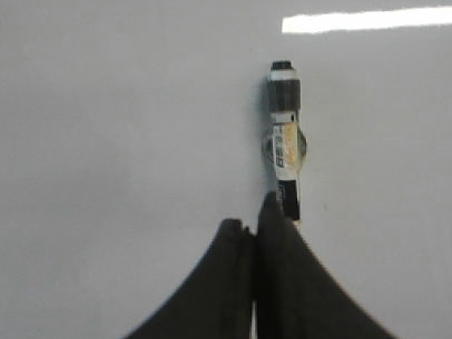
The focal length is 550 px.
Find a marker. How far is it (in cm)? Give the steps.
Pixel: (286, 141)
Opposite edges: (268, 142), (304, 141)
Span in the image = sqrt((304 - 268)^2 + (142 - 141)^2) = 36 px
Actual span ≈ 2.3 cm
Depth = focal length * actual span / span in the image = 550 * 2.3 / 36 = 35.1 cm
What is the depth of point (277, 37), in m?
0.36
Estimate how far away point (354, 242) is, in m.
0.39
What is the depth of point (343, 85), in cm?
36.7
